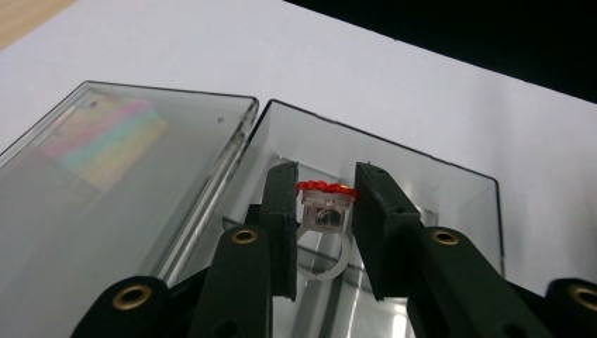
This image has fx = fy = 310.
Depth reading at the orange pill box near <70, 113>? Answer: not in the image
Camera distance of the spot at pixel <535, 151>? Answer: approximately 9.1 in
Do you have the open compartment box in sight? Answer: yes
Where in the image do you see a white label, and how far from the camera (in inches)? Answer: not visible
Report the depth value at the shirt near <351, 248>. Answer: not in frame
